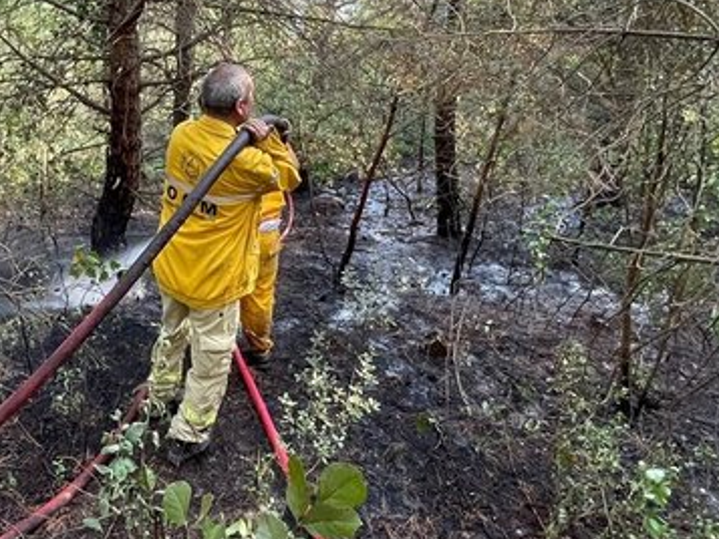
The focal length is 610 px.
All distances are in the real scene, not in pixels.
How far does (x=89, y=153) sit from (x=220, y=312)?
14.7 feet

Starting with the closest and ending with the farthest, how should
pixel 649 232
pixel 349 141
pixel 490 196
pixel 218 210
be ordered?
1. pixel 218 210
2. pixel 649 232
3. pixel 490 196
4. pixel 349 141

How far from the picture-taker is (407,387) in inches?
170

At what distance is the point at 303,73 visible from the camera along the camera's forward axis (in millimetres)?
5513

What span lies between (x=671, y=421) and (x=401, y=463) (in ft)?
5.80

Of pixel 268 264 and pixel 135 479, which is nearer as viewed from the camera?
pixel 135 479

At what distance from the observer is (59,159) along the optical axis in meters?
5.26

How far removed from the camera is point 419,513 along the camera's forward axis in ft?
10.9

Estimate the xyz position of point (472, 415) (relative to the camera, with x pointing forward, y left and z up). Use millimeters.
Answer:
(4129, -627, -879)

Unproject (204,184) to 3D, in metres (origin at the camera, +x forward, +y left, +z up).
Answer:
(2.35, 0.64, 0.35)

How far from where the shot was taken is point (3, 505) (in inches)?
110

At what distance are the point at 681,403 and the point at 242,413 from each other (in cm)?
273

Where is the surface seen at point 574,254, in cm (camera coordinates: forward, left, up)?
(560, -169, 17)

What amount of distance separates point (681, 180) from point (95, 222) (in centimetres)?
452

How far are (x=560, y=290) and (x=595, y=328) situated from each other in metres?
1.01

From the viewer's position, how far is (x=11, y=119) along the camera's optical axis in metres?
4.49

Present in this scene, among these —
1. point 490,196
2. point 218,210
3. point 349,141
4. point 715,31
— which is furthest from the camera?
point 349,141

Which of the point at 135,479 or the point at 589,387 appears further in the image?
the point at 589,387

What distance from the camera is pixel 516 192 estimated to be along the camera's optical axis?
5668mm

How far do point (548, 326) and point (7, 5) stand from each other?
5.13 meters

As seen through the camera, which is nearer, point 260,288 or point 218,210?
point 218,210

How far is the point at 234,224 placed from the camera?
3.02 m

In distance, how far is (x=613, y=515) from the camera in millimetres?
2912
